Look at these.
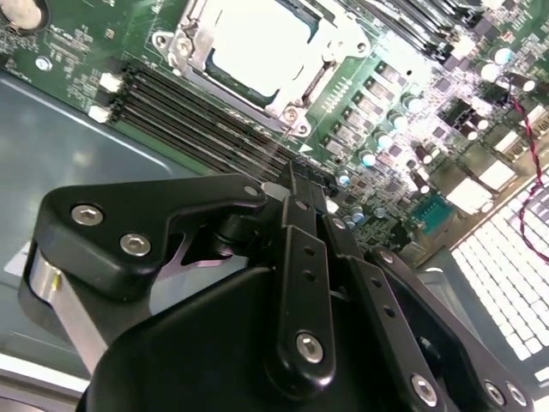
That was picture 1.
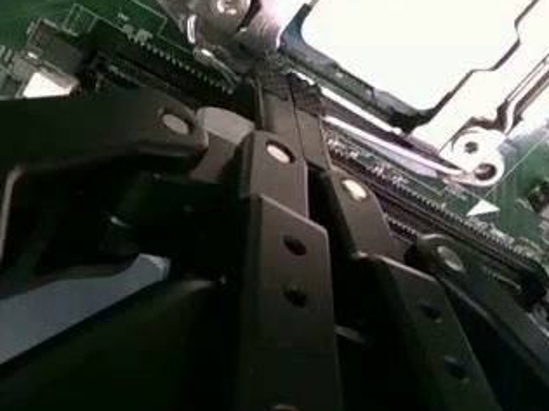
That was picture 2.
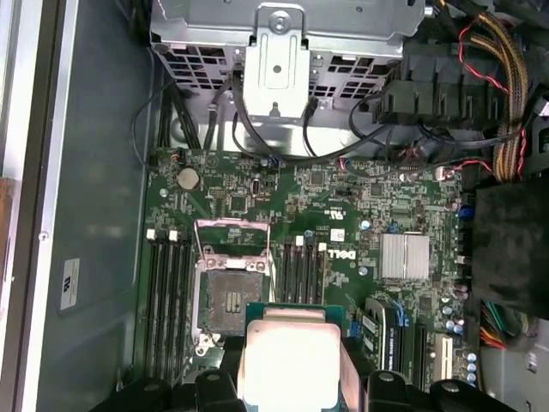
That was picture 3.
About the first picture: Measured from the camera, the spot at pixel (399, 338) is 0.07 m away.
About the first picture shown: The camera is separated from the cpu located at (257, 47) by 0.18 m.
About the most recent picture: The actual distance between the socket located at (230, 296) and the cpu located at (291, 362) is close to 0.18 m.
